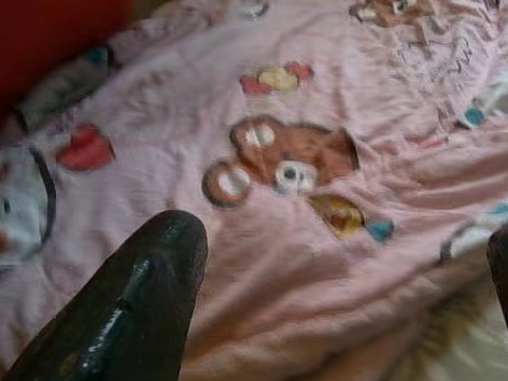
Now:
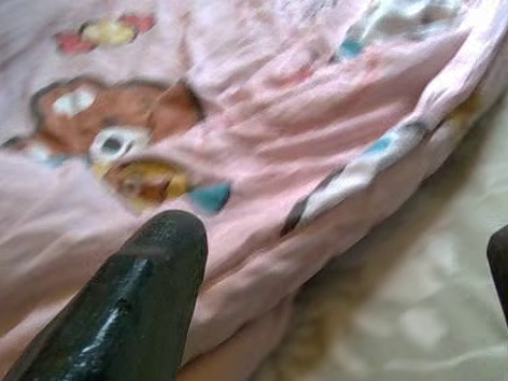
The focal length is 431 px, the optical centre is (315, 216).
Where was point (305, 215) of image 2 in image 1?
[453, 255]
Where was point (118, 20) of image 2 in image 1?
[285, 69]
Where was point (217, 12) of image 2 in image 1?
[362, 68]
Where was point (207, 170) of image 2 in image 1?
[374, 209]
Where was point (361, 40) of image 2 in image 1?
[484, 109]
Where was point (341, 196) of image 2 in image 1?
[478, 245]
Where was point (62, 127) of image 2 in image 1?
[255, 157]
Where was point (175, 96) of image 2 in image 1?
[338, 142]
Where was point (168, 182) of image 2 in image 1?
[350, 216]
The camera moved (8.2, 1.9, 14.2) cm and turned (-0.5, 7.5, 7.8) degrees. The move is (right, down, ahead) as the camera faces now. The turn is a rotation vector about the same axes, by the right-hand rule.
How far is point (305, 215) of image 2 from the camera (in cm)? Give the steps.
Same point in image 1: (453, 255)
Lens distortion: small
Without the rotation = (453, 255) rotated by (0.5, -7.5, -7.8) degrees = (397, 235)
Disparity in x = 397 − 305 = 92 px
Pixels from centre = 397 − 315 = 82 px
Depth = (focal length × move right − pixels from centre × move ahead) / disparity = (431 × 8.2 − 82 × 14.2) / 92 = (3534.2 − 1164.4) / 92 = 2369.8 / 92 = 25.8 cm
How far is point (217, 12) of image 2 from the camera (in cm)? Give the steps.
Same point in image 1: (362, 68)
Lens distortion: small
Without the rotation = (362, 68) rotated by (0.5, -7.5, -7.8) degrees = (285, 63)
Disparity in x = 285 − 217 = 68 px
Pixels from centre = 285 − 315 = -30 px
Depth = (focal length × move right − pixels from centre × move ahead) / disparity = (431 × 8.2 − (-30) × 14.2) / 68 = (3534.2 − (-426)) / 68 = 3960.2 / 68 = 58.2 cm
